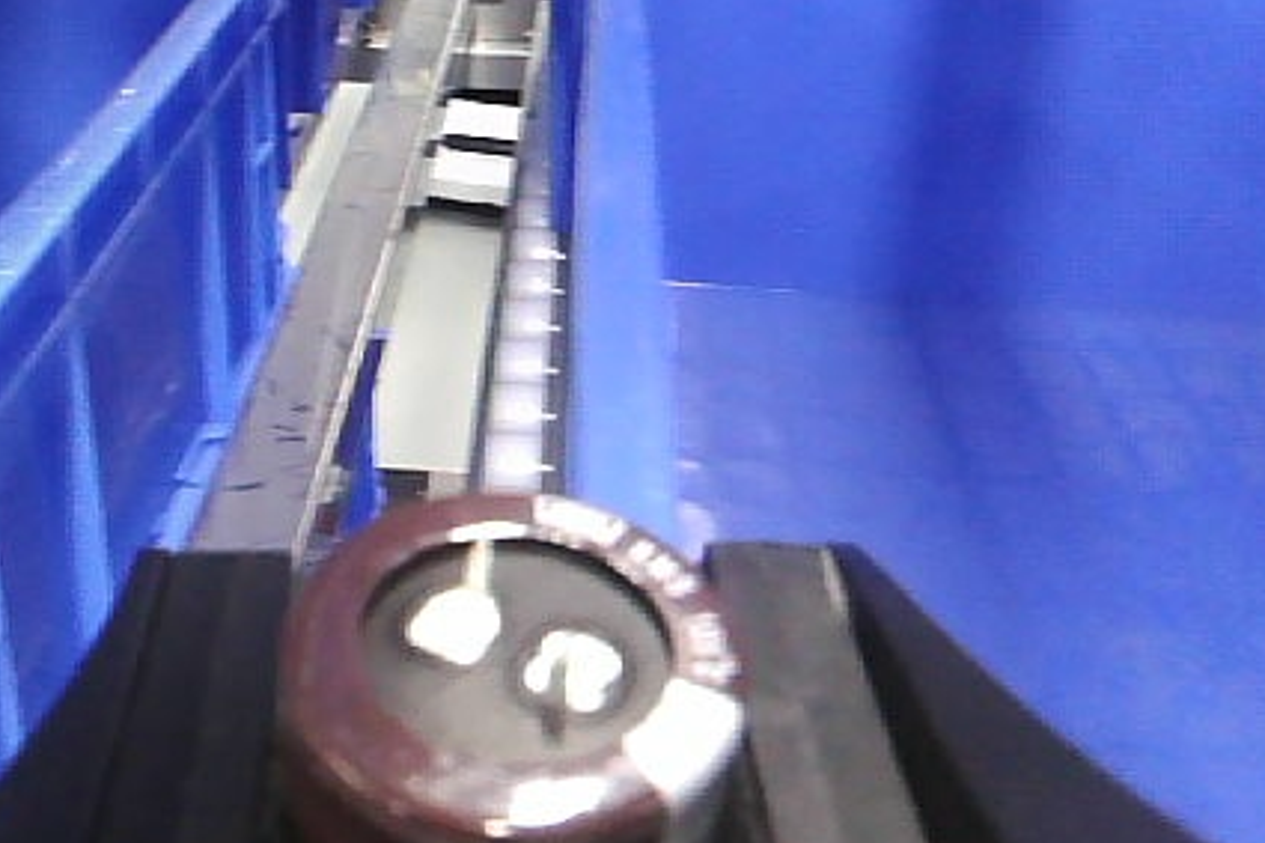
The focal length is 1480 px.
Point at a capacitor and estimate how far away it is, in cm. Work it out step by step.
Pixel: (510, 734)
Opposite edges: (281, 756), (730, 756)
Size in pixels = 730 - 281 = 449 px
Actual size ≈ 2.6 cm
Depth = focal length × actual size / size in pixels = 1480 × 2.6 / 449 = 8.6 cm
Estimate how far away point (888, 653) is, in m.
0.097
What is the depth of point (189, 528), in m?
0.481
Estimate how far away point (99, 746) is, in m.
0.088
